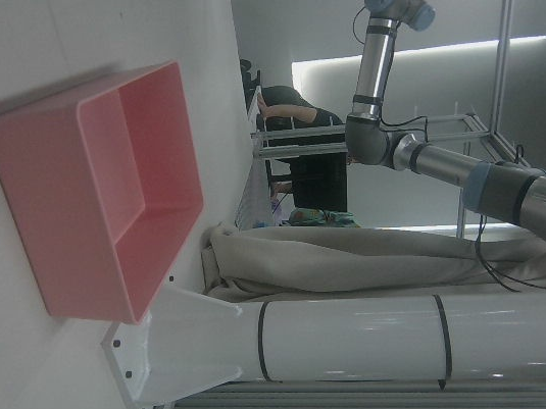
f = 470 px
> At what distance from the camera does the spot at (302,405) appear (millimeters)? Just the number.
827
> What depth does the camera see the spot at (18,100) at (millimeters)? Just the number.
483
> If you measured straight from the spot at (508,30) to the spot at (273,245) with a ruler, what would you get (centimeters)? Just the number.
112.9
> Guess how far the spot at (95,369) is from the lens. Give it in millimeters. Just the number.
597
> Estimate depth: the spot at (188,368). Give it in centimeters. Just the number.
70.0
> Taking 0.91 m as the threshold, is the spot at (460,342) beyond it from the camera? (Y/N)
N.
